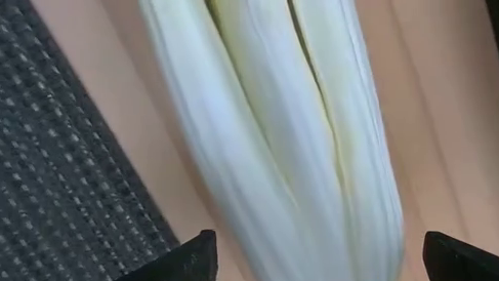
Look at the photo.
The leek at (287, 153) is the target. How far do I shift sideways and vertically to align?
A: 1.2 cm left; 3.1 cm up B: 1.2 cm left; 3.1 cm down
A

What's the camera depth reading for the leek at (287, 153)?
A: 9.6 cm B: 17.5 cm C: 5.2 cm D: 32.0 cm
A

